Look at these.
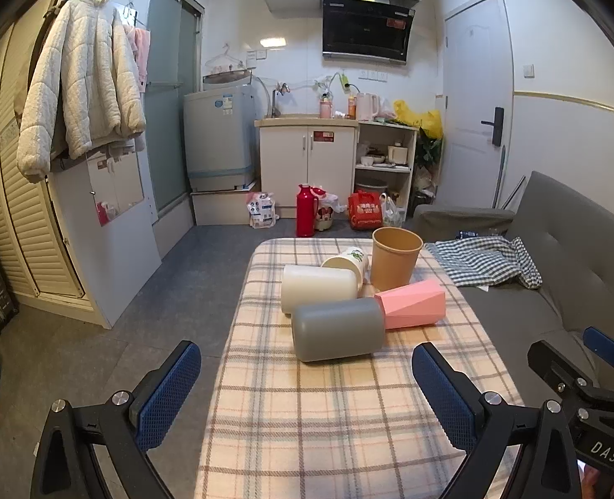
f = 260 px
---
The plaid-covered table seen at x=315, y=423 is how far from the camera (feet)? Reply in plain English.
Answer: About 0.7 feet.
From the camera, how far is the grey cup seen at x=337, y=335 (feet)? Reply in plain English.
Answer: Close to 0.9 feet.
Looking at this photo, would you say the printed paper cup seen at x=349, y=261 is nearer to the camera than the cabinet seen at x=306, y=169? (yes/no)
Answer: Yes
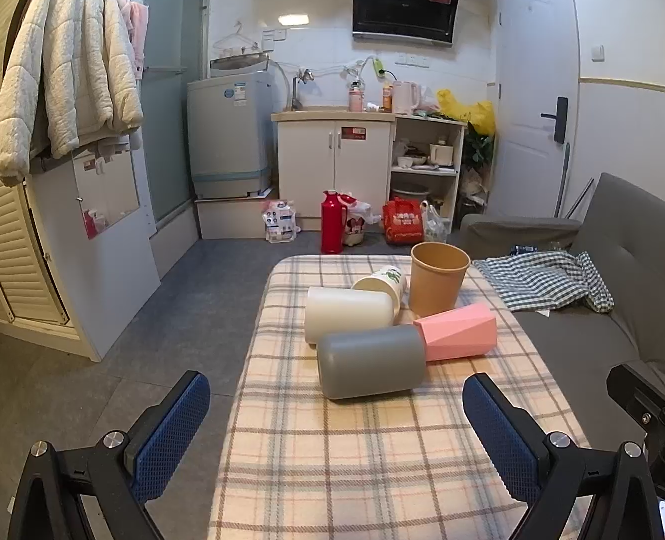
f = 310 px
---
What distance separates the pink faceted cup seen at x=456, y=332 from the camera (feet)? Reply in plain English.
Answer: The pink faceted cup seen at x=456, y=332 sits about 1.1 feet away.
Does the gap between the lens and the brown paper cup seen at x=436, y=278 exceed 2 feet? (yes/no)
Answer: No
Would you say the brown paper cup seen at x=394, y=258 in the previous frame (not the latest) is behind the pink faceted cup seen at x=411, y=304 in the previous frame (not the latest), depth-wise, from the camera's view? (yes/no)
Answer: Yes
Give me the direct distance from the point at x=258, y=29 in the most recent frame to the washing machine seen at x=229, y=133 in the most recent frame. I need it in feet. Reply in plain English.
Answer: Close to 3.2 feet.
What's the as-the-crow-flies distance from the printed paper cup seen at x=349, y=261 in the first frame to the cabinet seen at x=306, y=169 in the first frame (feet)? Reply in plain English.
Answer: About 5.3 feet, straight-line.
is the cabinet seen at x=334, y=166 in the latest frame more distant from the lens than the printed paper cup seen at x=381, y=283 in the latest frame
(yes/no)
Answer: Yes
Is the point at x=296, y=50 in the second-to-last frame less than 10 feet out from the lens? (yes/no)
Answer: Yes
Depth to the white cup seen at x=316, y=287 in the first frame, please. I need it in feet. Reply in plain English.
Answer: Somewhere near 1.1 feet.
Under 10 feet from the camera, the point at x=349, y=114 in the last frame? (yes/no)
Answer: Yes
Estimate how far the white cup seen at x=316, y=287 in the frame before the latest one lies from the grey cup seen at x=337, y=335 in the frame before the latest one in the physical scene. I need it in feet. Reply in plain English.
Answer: Around 0.3 feet.
